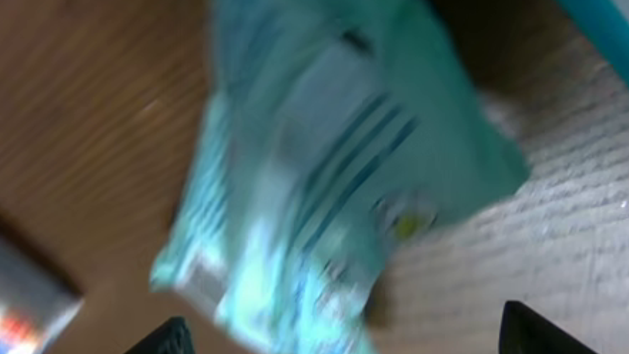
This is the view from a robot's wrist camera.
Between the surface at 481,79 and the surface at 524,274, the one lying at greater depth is the surface at 524,274.
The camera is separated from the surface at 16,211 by 8 inches.
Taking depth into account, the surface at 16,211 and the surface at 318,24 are 7 inches apart.
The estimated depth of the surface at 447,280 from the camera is 5 inches.
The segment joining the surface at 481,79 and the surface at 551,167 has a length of 1 inch.
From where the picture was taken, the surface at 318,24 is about 3 inches away.
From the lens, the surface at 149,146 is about 6 inches away.
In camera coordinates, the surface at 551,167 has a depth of 4 inches.
